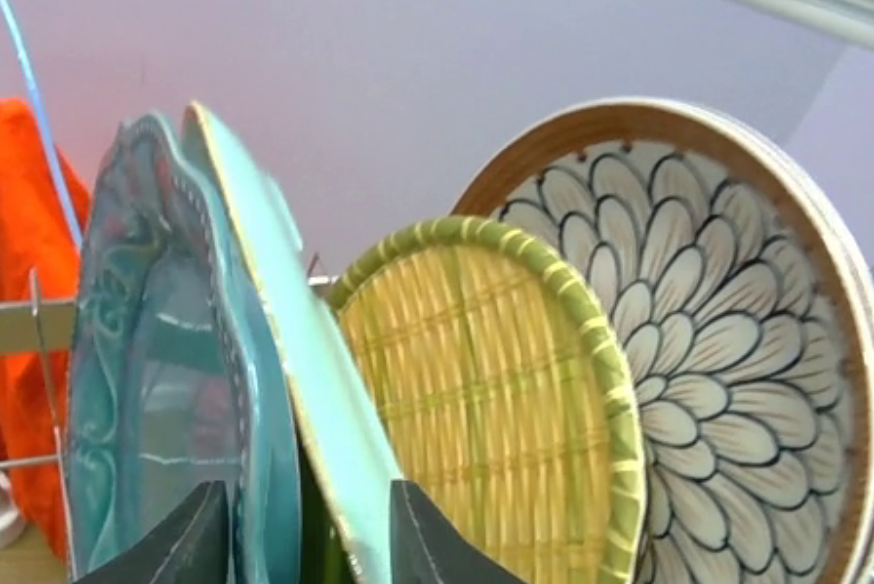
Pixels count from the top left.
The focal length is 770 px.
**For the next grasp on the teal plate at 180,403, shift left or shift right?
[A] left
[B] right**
A

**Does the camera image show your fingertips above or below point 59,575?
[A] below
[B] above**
B

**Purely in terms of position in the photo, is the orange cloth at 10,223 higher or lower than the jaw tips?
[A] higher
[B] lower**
A

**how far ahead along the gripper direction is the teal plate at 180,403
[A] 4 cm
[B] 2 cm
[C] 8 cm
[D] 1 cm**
C

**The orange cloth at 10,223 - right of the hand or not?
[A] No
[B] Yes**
A

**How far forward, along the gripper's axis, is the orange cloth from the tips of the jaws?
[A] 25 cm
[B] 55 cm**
A

